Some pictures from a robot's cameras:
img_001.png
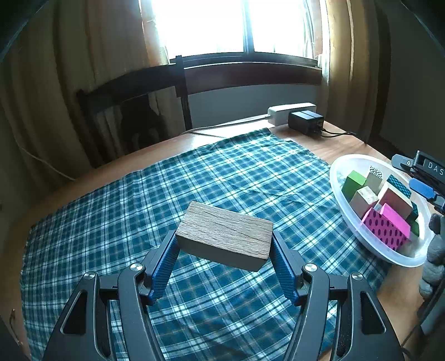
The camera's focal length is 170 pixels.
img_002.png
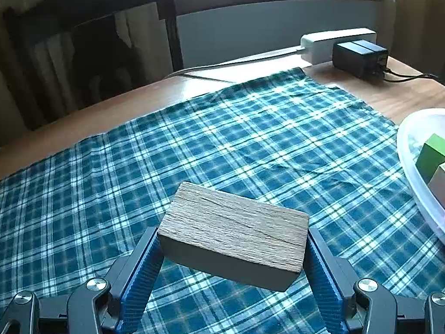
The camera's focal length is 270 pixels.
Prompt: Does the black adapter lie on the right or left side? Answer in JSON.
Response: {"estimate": "right"}

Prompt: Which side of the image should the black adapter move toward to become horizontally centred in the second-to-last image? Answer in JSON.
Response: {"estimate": "left"}

